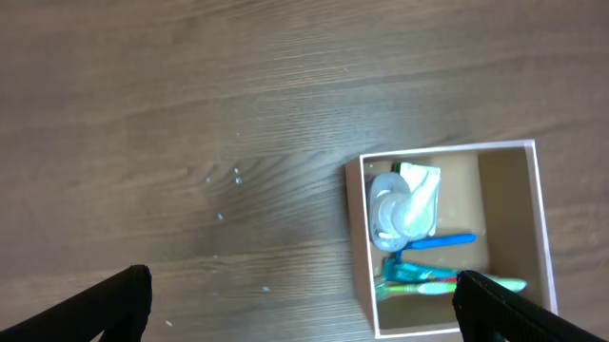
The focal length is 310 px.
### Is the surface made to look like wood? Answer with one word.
Yes

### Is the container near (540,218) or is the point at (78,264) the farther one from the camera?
The point at (78,264).

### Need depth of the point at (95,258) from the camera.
Roughly 409 mm.

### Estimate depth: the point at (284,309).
Roughly 409 mm.

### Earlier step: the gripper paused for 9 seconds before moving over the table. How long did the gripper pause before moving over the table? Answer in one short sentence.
The gripper paused for 9 seconds.

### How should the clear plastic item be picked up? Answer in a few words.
Grip its sides gently from above.

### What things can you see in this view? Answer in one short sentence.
I can see an open box on a wooden surface, holding a clear plastic item, a white and green packet and several colourful slim items, with dark gripper fingers at the edge.

